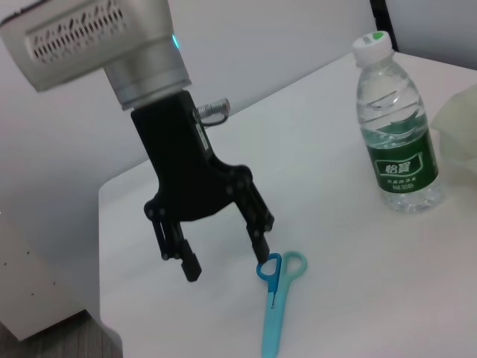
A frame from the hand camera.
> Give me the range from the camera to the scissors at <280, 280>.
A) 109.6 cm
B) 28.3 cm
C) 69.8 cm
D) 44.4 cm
D)
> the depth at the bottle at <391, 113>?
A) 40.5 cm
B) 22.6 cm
A)
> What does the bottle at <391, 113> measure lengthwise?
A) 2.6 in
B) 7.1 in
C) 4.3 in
B)
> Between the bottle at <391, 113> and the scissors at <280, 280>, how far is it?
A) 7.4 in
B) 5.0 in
A)
